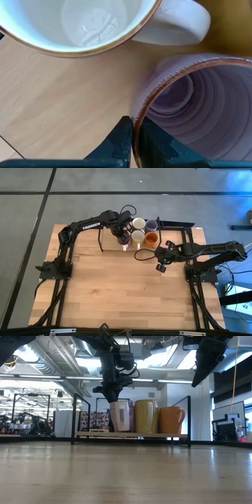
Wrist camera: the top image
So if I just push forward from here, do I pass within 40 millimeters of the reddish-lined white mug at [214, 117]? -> no
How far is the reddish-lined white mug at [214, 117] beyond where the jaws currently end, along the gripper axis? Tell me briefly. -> 40 millimeters forward.
